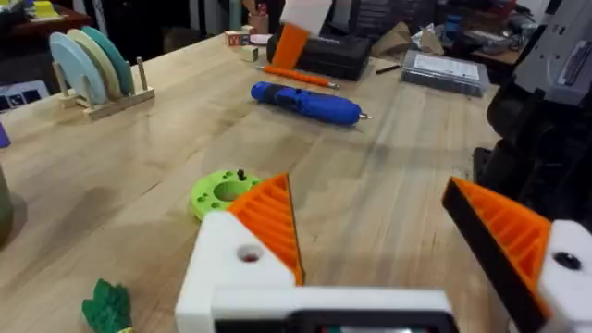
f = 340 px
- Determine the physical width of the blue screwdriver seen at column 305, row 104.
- 45 mm
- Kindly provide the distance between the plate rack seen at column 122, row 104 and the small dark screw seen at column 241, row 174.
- 297 mm
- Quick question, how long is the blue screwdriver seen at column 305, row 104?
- 211 mm
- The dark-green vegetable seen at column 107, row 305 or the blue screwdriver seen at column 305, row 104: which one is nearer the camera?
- the dark-green vegetable
